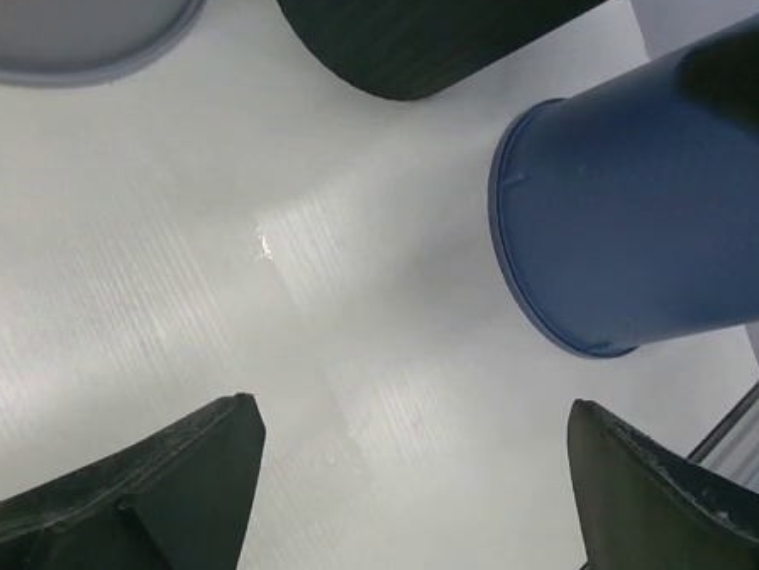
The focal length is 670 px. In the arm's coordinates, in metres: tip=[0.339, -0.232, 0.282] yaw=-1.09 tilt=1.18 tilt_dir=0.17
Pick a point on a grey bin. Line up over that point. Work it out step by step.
Grey bin: pixel (26, 4)
Going straight down, the gripper lands at: (133, 438)
Gap right in the image ≈ -0.079 m
Gap up in the image ≈ 0.196 m
Image right, in the arm's axes = (cos(yaw), sin(yaw)) = (cos(-1.09), sin(-1.09)) = (0.462, -0.887)
Image up, in the arm's axes = (-sin(yaw), cos(yaw)) = (0.887, 0.462)
Move = gap right × image right + gap up × image up = -0.079 × (0.462, -0.887) + 0.196 × (0.887, 0.462) = (0.137, 0.161) m
New position = tip + move = (0.339, -0.232) + (0.137, 0.161) = (0.476, -0.071) m
Length of the move = √(0.137² + 0.161²) = 0.211 m
Lined up before the move (within 0.02 m)? 0.211 ≥ 0.02, so no
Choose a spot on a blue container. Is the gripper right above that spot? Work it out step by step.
Blue container: pixel (651, 221)
Going straight down, the gripper lands at: (133, 438)
Gap right in the image ≈ 0.286 m
Gap up in the image ≈ 0.152 m
Image right, in the arm's axes = (cos(yaw), sin(yaw)) = (cos(-1.09), sin(-1.09)) = (0.462, -0.887)
Image up, in the arm's axes = (-sin(yaw), cos(yaw)) = (0.887, 0.462)
Move = gap right × image right + gap up × image up = 0.286 × (0.462, -0.887) + 0.152 × (0.887, 0.462) = (0.267, -0.183) m
New position = tip + move = (0.339, -0.232) + (0.267, -0.183) = (0.606, -0.415) m
Length of the move = √(0.267² + (-0.183)²) = 0.324 m
Lined up (within 0.02 m)? 0.324 ≥ 0.02, so no
